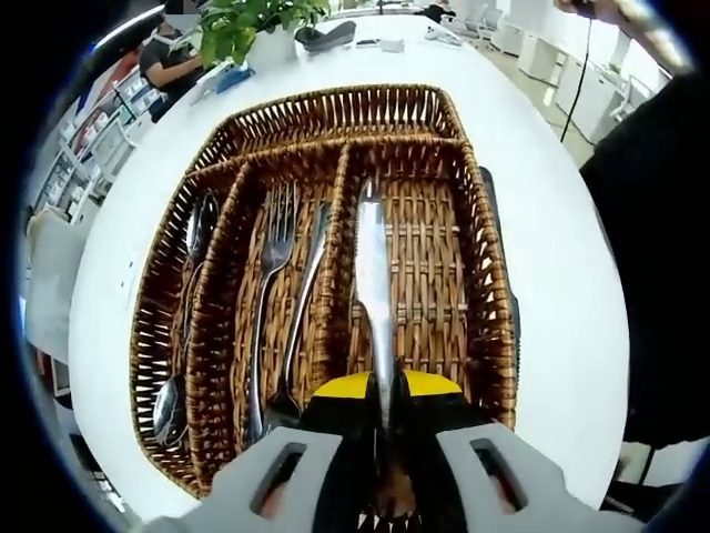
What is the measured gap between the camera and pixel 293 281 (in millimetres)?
154

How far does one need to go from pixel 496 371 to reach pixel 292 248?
5.93 inches

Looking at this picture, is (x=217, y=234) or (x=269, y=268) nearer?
(x=217, y=234)

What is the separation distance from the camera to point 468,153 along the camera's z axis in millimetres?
130

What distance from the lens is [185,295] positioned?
0.506 ft

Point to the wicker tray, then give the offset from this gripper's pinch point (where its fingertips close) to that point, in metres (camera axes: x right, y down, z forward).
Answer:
(334, 110), offset (-0.043, -0.221, 0.075)

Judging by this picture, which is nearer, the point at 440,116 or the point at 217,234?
the point at 217,234

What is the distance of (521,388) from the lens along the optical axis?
120mm

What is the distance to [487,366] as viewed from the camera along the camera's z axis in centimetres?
10.4

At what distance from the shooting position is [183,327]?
0.468ft

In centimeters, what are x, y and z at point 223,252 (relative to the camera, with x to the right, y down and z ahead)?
(-10.6, -1.4, 13.5)

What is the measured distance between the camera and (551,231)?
0.528 feet

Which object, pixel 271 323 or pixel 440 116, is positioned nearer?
pixel 271 323

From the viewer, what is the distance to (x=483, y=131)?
0.697 feet

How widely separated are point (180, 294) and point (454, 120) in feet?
0.900

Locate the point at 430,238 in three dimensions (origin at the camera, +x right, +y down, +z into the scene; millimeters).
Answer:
(37, -25, 160)

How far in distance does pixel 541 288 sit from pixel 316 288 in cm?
16.3

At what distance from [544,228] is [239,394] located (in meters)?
0.272

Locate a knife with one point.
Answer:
[371, 277]
